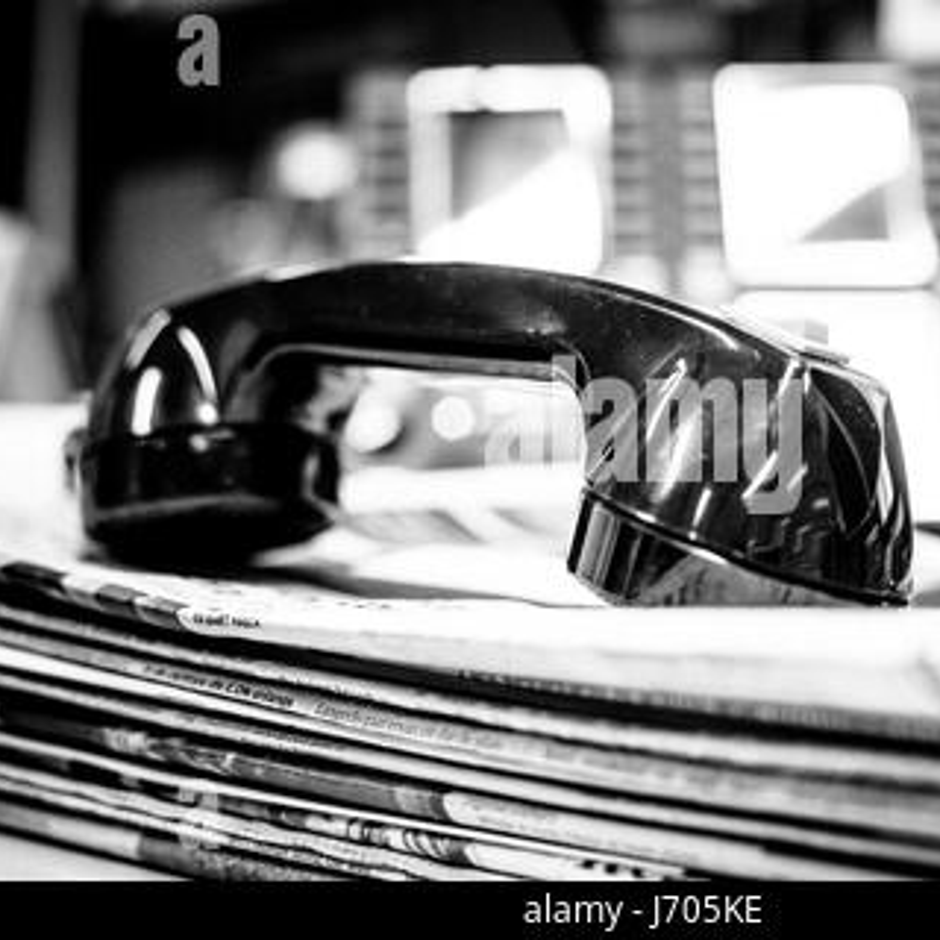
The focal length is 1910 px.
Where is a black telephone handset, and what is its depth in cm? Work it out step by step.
Location: (635, 380)
Edges: (101, 386), (900, 468)
Size in pixels = √((900 − 101)² + (468 − 386)²) = 803 px
Real size ≈ 20.0 cm
Depth = focal length × real size / size in pixels = 1910 × 20.0 / 803 = 47.6 cm
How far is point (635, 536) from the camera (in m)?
0.45
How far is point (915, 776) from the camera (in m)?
0.36
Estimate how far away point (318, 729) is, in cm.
42.5
